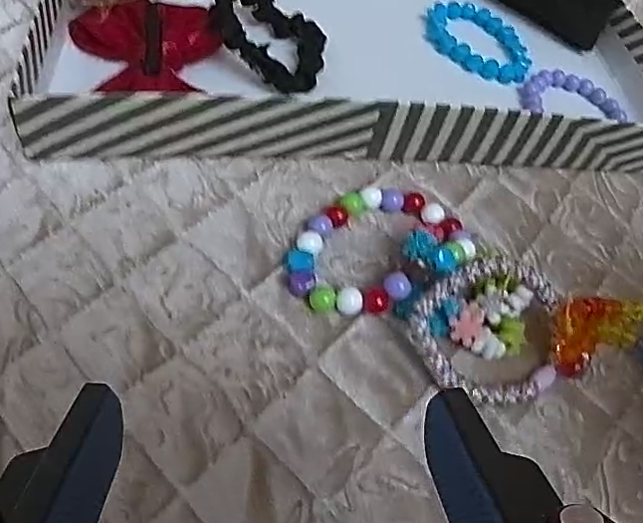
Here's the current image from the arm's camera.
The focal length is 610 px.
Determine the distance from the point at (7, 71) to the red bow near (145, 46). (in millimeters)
81 mm.
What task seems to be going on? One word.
Tidying
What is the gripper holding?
Nothing, it's empty
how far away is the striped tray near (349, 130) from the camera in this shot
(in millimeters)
243 mm.
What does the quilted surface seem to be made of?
It seems to be made of fabric.
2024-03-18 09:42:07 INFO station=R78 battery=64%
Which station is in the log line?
The station is R78.
